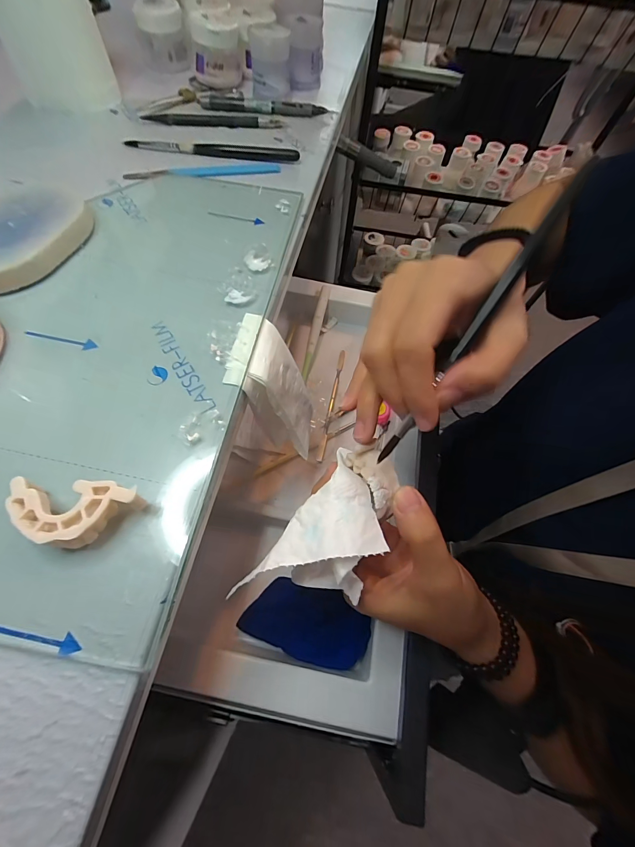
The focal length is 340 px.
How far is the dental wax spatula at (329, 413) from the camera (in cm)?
40.4
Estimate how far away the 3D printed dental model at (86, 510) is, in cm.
15.8
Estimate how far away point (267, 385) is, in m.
0.233
